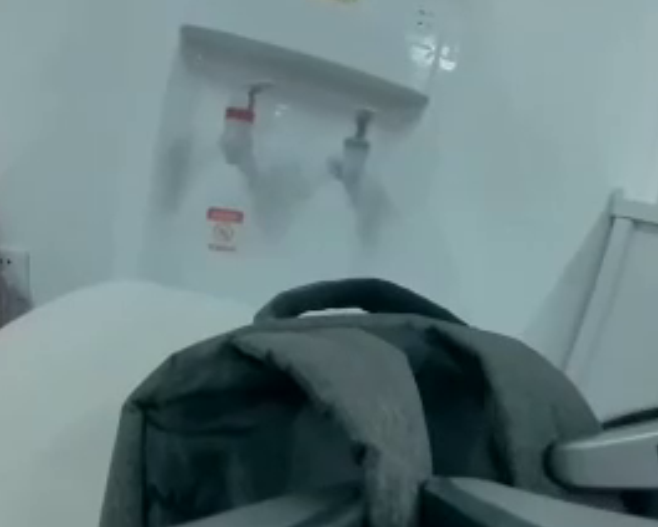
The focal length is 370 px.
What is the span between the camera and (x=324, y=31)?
32.1 centimetres

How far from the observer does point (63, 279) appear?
2.009 feet

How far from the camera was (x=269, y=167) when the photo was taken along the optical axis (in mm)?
367

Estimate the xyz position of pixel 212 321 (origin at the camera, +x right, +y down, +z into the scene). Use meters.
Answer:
(-0.085, 0.042, 0.272)

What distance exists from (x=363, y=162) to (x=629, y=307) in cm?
87.2

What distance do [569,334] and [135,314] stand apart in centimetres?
105.4

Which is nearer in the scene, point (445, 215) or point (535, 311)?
point (445, 215)

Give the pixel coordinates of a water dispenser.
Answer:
(316, 78)

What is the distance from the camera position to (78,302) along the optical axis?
0.267 m

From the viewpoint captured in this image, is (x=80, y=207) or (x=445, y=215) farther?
(x=445, y=215)

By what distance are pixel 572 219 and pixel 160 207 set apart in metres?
0.903

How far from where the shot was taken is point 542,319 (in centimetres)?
86.7

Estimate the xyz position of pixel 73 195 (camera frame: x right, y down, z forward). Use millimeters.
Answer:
(-432, -116, 591)

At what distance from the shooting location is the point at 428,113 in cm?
37.1

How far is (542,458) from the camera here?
16.1 cm

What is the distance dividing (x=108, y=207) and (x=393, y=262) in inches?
19.39

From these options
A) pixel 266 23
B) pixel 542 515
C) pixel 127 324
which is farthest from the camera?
pixel 266 23

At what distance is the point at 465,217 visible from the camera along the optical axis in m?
0.749
